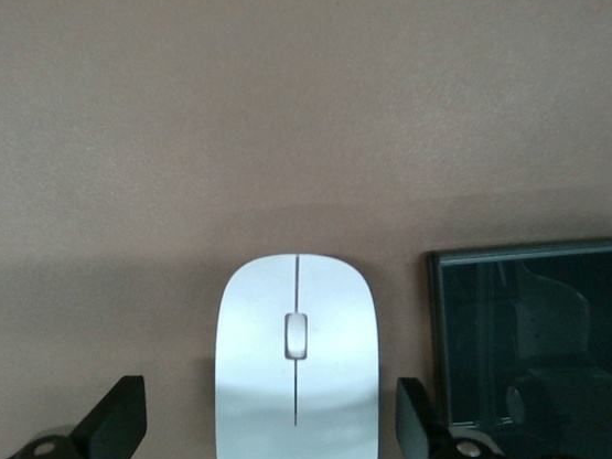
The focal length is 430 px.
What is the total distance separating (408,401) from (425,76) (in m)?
0.114

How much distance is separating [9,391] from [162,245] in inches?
3.52

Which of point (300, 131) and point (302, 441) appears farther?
point (300, 131)

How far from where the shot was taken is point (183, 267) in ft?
0.543

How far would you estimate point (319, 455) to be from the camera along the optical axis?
141 millimetres

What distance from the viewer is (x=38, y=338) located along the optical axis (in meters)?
0.169

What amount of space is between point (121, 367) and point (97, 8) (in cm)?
14.1

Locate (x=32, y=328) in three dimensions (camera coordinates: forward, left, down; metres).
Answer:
(0.169, 0.111, 0.040)

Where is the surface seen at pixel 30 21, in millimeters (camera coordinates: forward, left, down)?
(164, 107, -81)

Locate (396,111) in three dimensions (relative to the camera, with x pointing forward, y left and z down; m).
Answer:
(0.161, -0.034, -0.044)

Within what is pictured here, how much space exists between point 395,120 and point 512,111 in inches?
1.69

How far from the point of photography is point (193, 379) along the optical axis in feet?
0.548

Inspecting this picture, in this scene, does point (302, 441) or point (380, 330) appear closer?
point (302, 441)

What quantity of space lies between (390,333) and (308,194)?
2.43 inches

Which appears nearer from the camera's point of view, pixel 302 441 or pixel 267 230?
pixel 302 441

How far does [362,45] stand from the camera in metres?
0.160

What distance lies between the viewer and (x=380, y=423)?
0.165 meters

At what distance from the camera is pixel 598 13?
0.157 m

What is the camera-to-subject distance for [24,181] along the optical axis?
0.167 meters

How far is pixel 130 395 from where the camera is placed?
13.5cm

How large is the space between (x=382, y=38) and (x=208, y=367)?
0.467 ft
